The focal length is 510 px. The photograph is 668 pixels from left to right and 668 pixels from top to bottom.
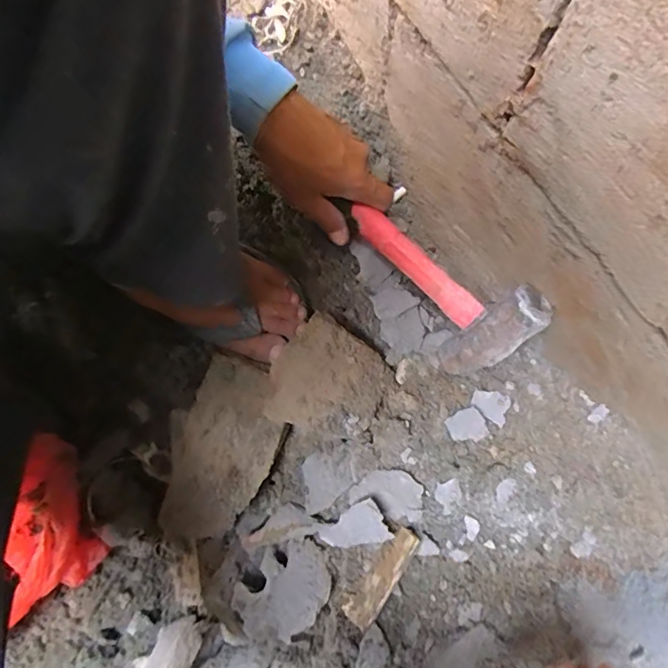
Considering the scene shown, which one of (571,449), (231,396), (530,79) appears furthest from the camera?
(231,396)

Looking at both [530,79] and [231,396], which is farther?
[231,396]

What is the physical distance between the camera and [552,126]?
0.32 m

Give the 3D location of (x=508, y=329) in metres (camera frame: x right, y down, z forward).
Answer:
(0.150, -0.004, 0.435)

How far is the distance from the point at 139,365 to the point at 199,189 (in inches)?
12.00

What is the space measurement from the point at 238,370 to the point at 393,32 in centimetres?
33.0

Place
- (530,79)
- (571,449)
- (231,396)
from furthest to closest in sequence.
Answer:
(231,396), (571,449), (530,79)

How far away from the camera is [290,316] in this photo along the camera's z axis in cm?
52.0

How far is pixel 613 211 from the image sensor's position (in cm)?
31.2

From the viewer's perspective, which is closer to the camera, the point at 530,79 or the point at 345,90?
the point at 530,79

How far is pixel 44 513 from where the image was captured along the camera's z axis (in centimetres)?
51.4

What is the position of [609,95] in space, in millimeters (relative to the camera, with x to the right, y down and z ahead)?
(147, -127, 270)

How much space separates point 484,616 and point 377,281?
1.088 ft

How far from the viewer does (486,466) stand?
0.46 metres

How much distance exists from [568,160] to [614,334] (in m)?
0.14

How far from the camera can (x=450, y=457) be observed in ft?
1.55

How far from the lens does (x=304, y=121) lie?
407 millimetres

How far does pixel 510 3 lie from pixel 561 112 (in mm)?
69

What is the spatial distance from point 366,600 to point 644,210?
39.0 centimetres

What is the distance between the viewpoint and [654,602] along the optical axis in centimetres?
43.4

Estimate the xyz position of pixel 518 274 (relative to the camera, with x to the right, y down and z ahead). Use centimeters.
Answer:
(16.6, -5.4, 45.7)

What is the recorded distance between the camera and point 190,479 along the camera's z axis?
0.52 m
